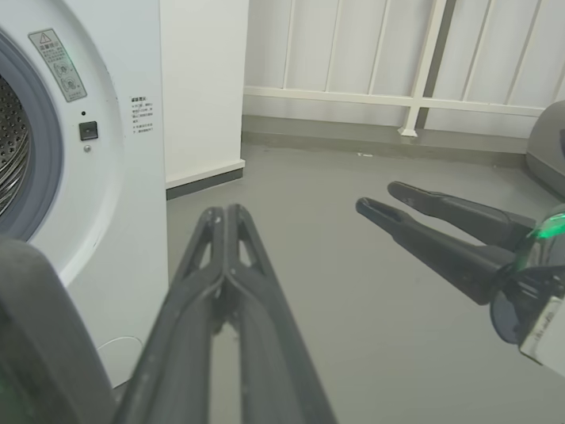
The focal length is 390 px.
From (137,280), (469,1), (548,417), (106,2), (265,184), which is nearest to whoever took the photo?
(106,2)

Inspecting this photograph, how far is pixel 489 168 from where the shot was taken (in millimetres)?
1792

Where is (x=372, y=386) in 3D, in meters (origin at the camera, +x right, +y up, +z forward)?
(0.162, -0.321, 0.761)

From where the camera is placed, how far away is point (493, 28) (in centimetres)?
176.0

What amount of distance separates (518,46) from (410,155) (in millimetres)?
660

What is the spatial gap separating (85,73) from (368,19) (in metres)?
1.62

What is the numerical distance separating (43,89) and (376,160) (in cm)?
150.0

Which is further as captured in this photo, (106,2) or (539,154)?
(539,154)

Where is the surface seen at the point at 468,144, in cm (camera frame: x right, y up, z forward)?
(85.7, 31.7, 192.6)

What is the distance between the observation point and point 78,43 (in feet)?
1.30

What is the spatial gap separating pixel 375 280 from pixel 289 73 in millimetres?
1218

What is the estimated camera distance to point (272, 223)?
1204 mm

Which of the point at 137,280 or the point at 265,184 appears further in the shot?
the point at 265,184

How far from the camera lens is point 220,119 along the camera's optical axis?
1309mm

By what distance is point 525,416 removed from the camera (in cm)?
74.7

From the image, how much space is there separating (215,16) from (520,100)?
59.37 inches

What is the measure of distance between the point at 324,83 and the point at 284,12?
0.38 metres

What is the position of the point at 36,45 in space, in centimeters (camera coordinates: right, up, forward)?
(-25.6, 17.3, 36.9)

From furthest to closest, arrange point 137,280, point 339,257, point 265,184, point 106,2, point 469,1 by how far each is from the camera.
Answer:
1. point 469,1
2. point 265,184
3. point 339,257
4. point 137,280
5. point 106,2

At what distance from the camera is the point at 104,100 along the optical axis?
0.44 metres

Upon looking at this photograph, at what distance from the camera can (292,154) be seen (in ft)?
5.63

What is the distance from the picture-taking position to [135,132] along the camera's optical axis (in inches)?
18.62

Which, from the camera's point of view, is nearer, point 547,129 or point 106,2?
point 106,2
